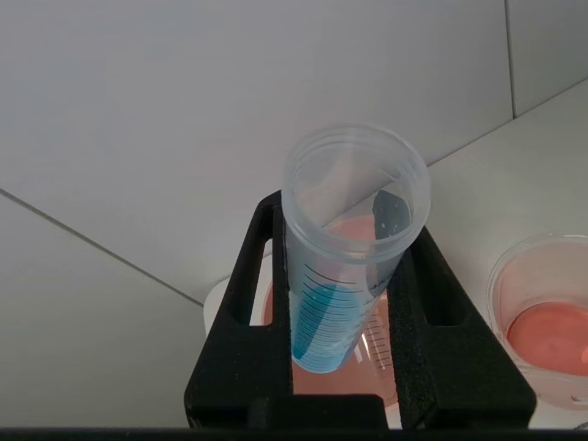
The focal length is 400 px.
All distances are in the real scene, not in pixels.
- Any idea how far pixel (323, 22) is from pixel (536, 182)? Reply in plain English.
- roughly 236 millimeters
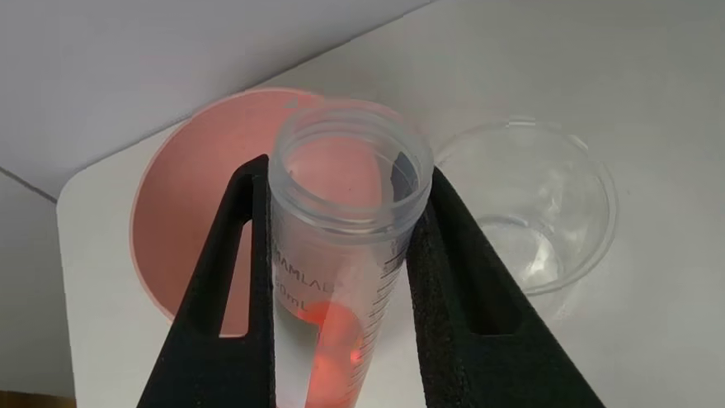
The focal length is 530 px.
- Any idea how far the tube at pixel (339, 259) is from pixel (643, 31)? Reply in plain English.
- roughly 349 millimeters
